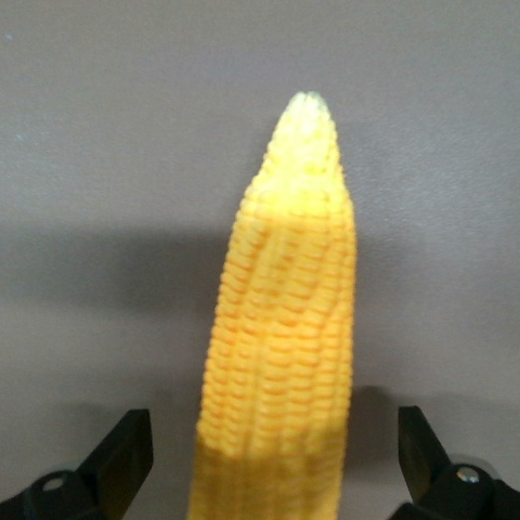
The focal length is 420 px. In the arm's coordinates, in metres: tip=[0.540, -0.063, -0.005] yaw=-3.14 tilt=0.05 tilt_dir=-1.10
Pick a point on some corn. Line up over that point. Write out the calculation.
Corn: at (280, 314)
Spot straight below the gripper: (276, 414)
Error right in the picture ≈ 0.005 m
Error up in the picture ≈ 0.047 m
Picture right, in the arm's axes = (cos(yaw), sin(yaw)) = (cos(-3.14), sin(-3.14)) = (-1.000, -0.002)
Picture up, in the arm's axes = (-sin(yaw), cos(yaw)) = (0.002, -1.000)
Move = error right · picture right + error up · picture up = 0.005 · (-1.000, -0.002) + 0.047 · (0.002, -1.000) = (-0.005, -0.047) m
Goal = tip + move = (0.540, -0.063) + (-0.005, -0.047) = (0.535, -0.110) m
Length of the move = √((-0.005)² + (-0.047)²) = 0.047 m
Lined up to begin with (within 0.02 m)? 0.047 ≥ 0.02, so no
